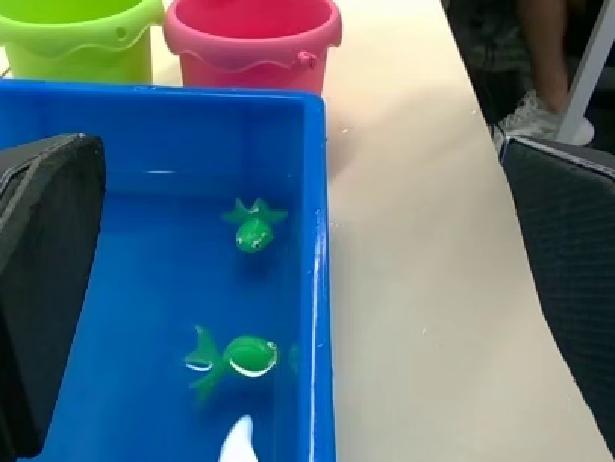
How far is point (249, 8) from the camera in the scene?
0.415 m

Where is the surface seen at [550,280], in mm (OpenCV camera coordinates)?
(35, 7, 88)

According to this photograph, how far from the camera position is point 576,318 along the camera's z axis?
0.082 meters

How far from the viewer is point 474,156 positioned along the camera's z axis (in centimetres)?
42.3

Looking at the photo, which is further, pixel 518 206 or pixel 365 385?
pixel 365 385

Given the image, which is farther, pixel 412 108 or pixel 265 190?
pixel 412 108

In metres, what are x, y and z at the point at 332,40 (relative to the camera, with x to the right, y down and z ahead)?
(0.015, -0.115, 0.355)

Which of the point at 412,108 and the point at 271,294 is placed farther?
the point at 412,108

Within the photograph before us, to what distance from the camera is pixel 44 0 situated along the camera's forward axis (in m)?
0.405

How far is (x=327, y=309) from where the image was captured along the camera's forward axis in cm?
21.5

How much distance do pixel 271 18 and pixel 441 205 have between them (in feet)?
0.581

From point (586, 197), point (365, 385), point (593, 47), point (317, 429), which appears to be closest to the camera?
point (586, 197)

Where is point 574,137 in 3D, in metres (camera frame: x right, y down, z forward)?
(0.649, -0.230, 1.482)

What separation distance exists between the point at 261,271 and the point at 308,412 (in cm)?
13.0

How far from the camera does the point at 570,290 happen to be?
83 millimetres

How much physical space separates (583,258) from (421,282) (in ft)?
0.825

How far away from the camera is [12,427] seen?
6.7 centimetres

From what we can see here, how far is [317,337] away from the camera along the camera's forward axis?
0.205 m

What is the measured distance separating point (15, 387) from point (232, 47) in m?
0.294

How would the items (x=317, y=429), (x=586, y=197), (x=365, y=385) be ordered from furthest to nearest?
(x=365, y=385), (x=317, y=429), (x=586, y=197)

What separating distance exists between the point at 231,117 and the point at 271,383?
5.43 inches

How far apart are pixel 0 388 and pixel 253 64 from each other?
29.3 centimetres

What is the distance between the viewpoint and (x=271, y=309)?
28.8 centimetres
